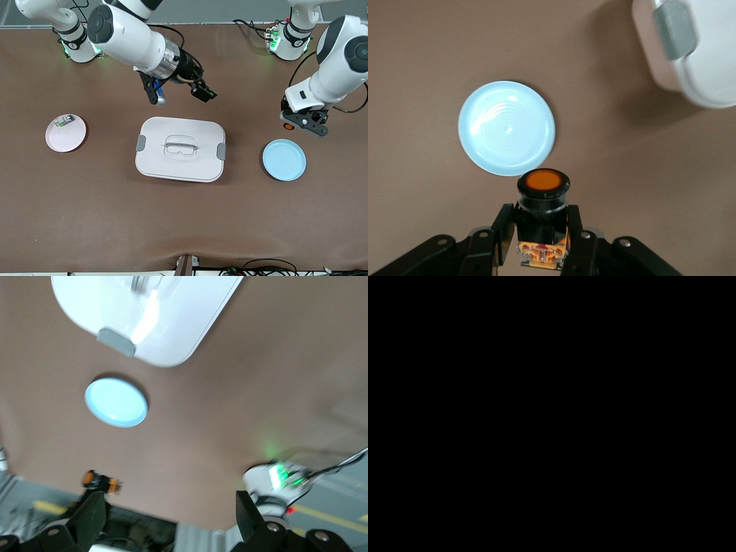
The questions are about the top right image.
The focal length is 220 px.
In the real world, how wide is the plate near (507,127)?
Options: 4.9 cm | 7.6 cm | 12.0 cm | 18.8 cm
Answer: 18.8 cm
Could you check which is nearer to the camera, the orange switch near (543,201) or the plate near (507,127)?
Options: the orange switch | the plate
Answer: the orange switch
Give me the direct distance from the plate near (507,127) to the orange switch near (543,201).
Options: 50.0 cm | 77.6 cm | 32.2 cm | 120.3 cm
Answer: 32.2 cm
